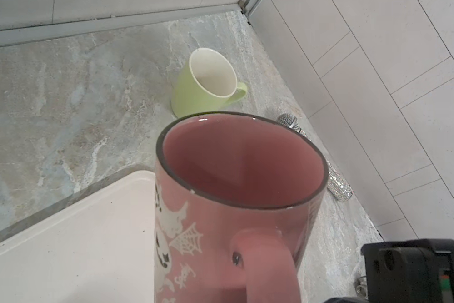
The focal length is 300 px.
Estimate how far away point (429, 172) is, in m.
0.688
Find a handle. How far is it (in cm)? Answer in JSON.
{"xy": [261, 253], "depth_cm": 10.8}
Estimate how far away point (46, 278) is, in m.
0.334
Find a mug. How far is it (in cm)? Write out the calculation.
Location: (219, 83)
Opposite edges: (172, 96), (232, 67)
Apparent size = √((232 − 172)² + (96 − 67)²) = 67 px
Actual size ≈ 10.5 cm
Distance from the camera = focal length × actual size ÷ apparent size = 300 × 10.5 ÷ 67 = 47.0 cm
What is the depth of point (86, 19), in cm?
50.4
